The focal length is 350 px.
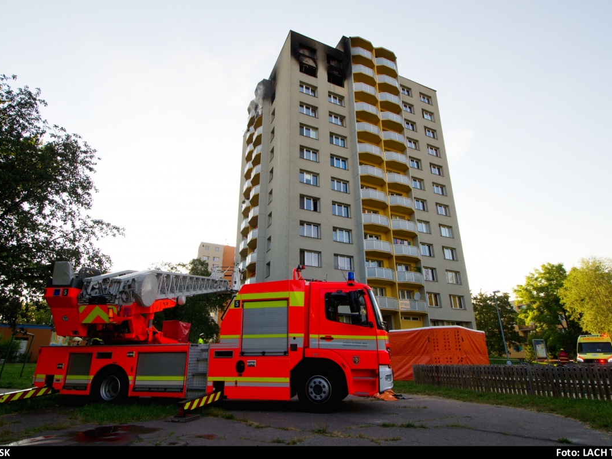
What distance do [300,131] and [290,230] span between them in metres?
9.93

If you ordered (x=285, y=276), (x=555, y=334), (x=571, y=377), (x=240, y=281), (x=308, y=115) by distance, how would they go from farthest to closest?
(x=555, y=334), (x=308, y=115), (x=285, y=276), (x=240, y=281), (x=571, y=377)

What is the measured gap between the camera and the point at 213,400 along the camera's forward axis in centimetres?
818

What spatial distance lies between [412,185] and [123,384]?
107 feet

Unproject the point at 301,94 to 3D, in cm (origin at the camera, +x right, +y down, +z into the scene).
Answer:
(-43, -1267, 3287)

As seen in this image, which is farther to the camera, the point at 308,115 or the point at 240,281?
the point at 308,115

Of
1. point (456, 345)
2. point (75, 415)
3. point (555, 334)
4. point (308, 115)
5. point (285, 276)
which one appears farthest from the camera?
point (555, 334)

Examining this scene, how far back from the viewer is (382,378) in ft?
26.5

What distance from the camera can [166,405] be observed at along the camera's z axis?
8729 mm

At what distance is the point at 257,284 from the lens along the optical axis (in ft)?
30.2

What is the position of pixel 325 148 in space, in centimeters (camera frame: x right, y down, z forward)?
(177, -738, 3187)

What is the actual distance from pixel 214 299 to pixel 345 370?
30.1 meters

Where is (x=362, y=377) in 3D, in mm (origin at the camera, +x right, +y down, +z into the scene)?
(1289, 3396, 8061)

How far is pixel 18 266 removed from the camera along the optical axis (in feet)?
42.7

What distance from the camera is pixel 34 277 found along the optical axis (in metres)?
13.5

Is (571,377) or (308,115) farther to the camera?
(308,115)

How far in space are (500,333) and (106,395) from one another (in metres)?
56.4

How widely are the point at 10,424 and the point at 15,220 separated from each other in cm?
899

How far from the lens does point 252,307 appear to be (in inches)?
350

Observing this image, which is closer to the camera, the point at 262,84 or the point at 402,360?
the point at 402,360

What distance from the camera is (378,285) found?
30.0 metres

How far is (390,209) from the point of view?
3350cm

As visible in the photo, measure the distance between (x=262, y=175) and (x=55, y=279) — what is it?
83.4 ft
